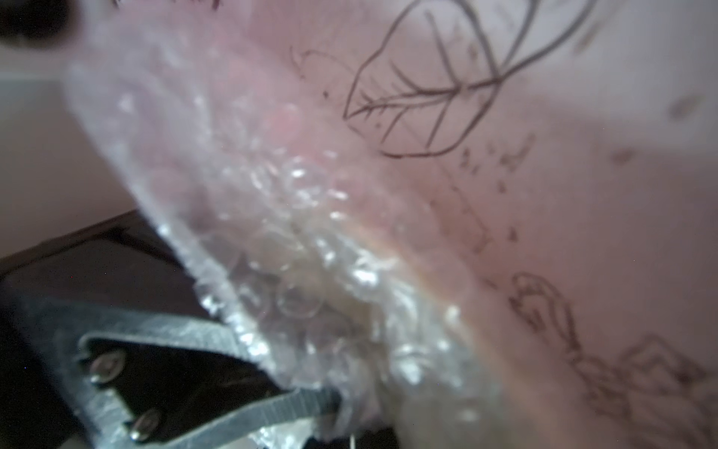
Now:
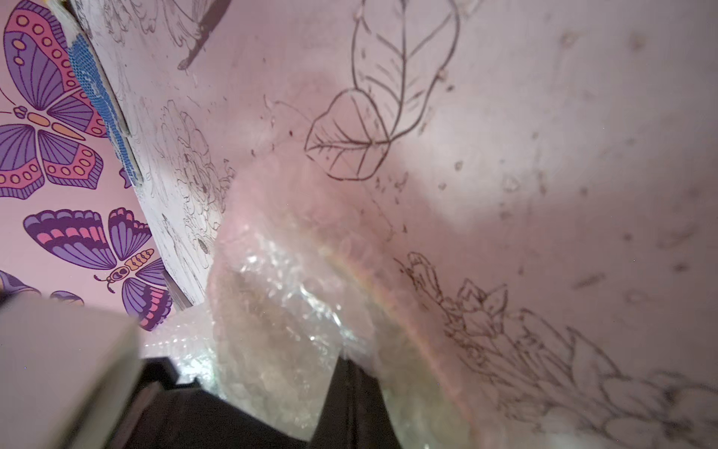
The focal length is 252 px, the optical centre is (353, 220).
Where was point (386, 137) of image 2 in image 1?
[492, 73]
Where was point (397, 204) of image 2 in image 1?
[503, 192]
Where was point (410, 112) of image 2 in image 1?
[558, 11]
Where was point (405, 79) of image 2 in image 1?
out of view
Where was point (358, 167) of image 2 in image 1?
[431, 133]
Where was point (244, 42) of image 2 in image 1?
out of view
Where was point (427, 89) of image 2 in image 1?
out of view
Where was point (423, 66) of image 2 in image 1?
out of view
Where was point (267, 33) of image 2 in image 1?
out of view
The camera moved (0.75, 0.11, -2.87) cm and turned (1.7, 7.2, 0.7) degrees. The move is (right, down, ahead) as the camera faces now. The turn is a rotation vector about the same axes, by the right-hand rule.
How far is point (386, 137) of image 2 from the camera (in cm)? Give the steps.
Match in image 1: (492, 73)
Lens distortion: small, but non-square pixels can throw off triangulation
Depth by eye ≈ 7.3 cm
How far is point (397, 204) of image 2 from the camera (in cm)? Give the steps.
Match in image 1: (503, 192)
Lens distortion: small
Without the rotation = (503, 192) rotated by (-1.7, -7.2, -0.7) degrees = (462, 200)
Parallax in x = 462 - 397 = 65 px
Pixels from centre = 462 - 353 = 109 px
Depth = (focal length · move right - pixels from centre · move ahead) / parallax = (252 · 0.75 - 109 · (-2.87)) / 65 = (189 - (-312.83)) / 65 = 501.83 / 65 = 7.7 cm
